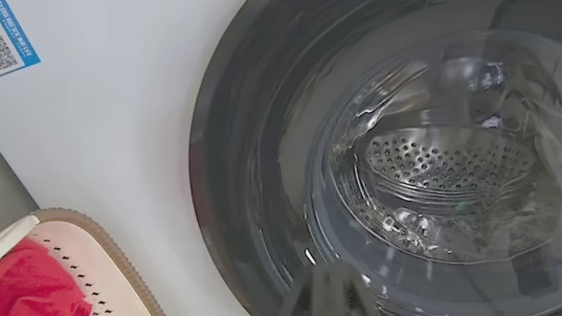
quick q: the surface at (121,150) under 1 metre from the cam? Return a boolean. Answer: True
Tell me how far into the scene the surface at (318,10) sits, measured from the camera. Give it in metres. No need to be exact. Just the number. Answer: 0.39
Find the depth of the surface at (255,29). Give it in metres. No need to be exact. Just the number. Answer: 0.40
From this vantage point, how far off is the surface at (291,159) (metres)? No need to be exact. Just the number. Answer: 0.47
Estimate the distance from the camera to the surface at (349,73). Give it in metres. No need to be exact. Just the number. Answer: 0.43
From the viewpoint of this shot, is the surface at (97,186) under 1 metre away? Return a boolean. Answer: True
